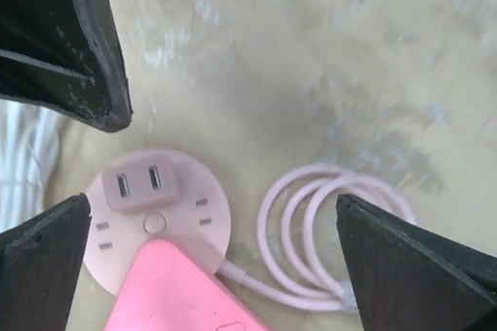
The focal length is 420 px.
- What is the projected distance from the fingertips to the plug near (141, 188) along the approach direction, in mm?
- ~54 millimeters
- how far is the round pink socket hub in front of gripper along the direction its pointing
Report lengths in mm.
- ~63 millimeters
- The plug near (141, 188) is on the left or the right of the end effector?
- Left
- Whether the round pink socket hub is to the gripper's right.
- No
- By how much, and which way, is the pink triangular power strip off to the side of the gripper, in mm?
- 20 millimeters to the left
